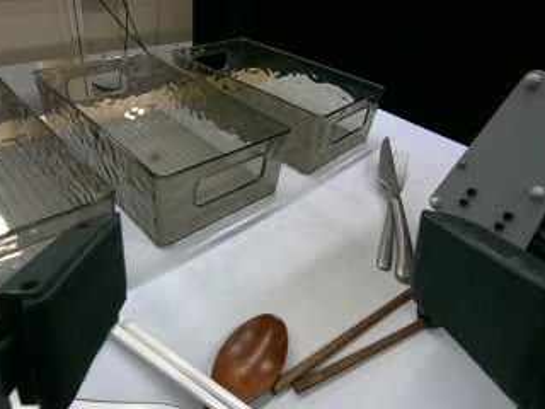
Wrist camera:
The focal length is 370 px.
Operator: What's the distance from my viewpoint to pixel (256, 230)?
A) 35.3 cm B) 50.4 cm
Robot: A
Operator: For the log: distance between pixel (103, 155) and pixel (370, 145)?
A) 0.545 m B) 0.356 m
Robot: B
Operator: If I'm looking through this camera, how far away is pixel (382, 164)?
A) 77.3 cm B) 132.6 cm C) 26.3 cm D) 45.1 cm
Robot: D
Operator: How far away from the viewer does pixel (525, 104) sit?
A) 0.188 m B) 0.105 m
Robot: A
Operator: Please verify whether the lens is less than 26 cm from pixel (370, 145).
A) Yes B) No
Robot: B
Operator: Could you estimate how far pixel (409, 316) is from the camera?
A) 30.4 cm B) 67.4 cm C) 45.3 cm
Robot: A
